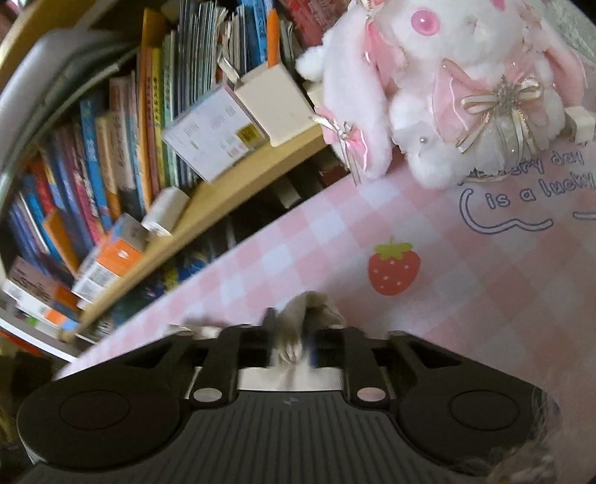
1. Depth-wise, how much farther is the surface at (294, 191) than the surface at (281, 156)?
0.103 metres
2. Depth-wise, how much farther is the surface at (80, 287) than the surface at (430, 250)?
0.147 metres
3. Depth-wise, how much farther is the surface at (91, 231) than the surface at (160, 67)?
0.097 metres
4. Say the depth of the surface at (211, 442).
0.040 metres
